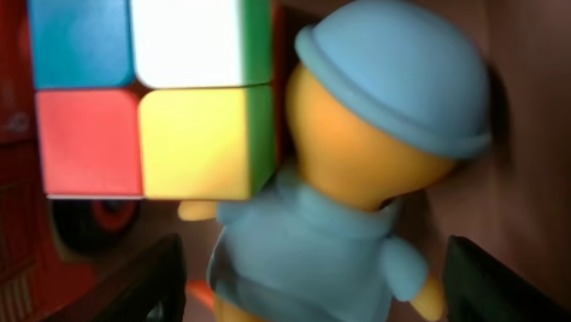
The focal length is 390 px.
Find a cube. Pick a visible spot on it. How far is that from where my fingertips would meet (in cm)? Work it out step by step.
Where the fingertips would meet: at (317, 253), depth: about 9.5 cm
Cube: at (207, 140), depth: about 8.5 cm
Ahead = object depth - fingertip depth = 8.5 - 9.5 = -1.0 cm
Right of the fingertips: about -2.4 cm
Down from the fingertips: about -2.8 cm
Total distance = sqrt(ahead^2 + right^2 + down^2) = sqrt((-1.0)^2 + (-2.4)^2 + (-2.8)^2) = 3.8 cm
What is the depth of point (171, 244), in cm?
8.6
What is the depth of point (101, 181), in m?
0.09
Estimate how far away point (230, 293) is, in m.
0.11
